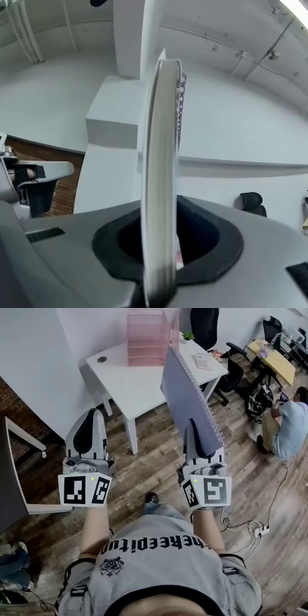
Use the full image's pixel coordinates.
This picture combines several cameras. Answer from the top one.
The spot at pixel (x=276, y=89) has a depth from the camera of 58.4 in.
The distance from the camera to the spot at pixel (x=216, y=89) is 52.6 in.
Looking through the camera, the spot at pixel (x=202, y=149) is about 40.5 in away.
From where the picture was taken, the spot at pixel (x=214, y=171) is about 45.0 in away.
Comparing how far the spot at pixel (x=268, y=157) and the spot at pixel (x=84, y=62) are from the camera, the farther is the spot at pixel (x=84, y=62).
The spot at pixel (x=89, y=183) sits 32.9 in from the camera.
